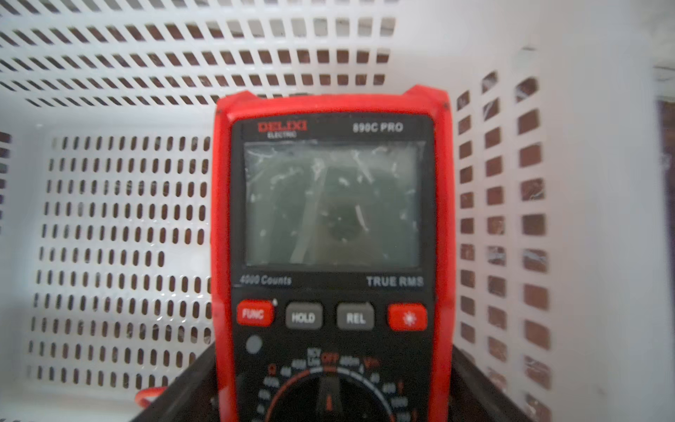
Can you tell how far the red multimeter at (330, 204) is from the camera? In centimetres, please. Just the number.

7.4

Camera-wise, the spot at (182, 216) or the spot at (435, 89), which is closer?

spot at (435, 89)

Of the two, the spot at (87, 21) and the spot at (288, 340), which is closest to the camera?

spot at (288, 340)

Straight-line distance, the red multimeter at (330, 204) to the spot at (243, 124)? In centimetres, please. Just the number.

3.6

14 centimetres — is the spot at (243, 124) closer than that to the camera?

yep

Let me know the depth of the spot at (452, 297). In centimetres, please. Just the number.

7.1

Using depth, how far is the spot at (182, 216) from the spot at (435, 89)? In centimetres, please. Just the number.

17.2

